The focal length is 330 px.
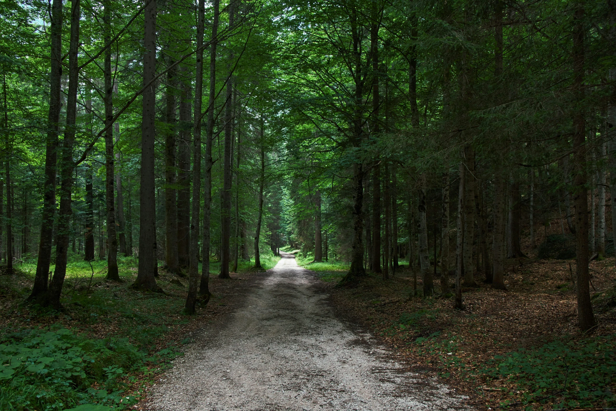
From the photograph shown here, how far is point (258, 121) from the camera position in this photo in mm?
16562

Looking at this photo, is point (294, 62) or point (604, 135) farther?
point (294, 62)

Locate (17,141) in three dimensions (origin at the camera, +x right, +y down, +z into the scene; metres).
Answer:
(-7.53, -1.66, 8.48)

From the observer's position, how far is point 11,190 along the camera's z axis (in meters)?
21.6

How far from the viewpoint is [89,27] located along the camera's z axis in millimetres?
9883

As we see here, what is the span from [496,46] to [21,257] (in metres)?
30.8

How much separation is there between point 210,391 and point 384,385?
2.53 m

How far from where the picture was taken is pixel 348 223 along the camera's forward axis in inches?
768

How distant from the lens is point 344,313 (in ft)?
33.2

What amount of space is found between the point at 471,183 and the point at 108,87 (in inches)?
507

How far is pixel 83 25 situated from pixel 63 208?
6.57 m

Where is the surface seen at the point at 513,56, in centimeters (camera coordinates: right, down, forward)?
(382, -277, 608)

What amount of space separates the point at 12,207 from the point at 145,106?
20140mm

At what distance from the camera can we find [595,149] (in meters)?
4.92

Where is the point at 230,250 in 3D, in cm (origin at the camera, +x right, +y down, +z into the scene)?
(-815, 471, 3459)

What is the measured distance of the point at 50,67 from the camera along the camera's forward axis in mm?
10117

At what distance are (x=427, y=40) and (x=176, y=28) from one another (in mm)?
9926

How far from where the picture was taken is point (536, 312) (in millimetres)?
7832

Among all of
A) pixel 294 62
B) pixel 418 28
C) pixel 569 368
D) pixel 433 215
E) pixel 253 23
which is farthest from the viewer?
pixel 433 215

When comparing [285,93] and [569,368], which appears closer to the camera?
[569,368]

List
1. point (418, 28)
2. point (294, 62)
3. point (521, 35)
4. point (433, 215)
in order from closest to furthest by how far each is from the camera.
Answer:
point (521, 35) < point (418, 28) < point (294, 62) < point (433, 215)

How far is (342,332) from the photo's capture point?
25.9 ft
